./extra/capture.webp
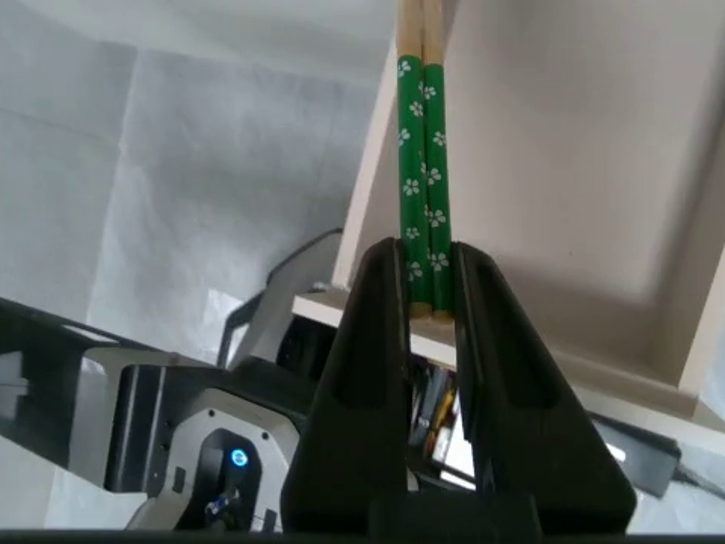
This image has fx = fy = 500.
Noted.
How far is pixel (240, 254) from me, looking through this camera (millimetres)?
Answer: roughly 1191 mm
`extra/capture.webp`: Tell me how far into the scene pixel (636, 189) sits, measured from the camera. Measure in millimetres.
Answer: roughly 544 mm
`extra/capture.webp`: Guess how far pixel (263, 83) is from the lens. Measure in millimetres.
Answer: roughly 1133 mm
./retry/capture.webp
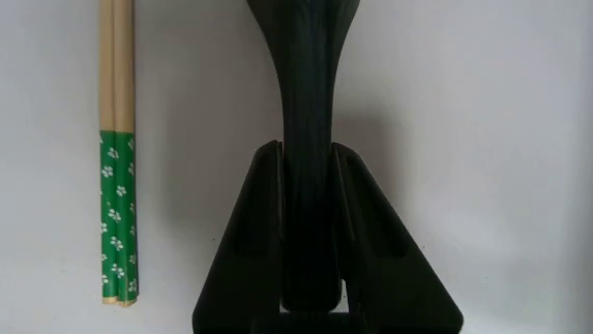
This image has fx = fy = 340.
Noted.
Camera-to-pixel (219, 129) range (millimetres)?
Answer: roughly 148 mm
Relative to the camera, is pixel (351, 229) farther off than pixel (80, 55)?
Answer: no
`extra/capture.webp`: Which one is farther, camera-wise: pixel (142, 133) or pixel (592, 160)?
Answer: pixel (142, 133)
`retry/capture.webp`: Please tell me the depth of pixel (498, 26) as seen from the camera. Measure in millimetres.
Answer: roughly 158 mm
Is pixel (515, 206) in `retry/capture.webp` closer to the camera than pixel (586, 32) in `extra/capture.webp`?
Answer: yes
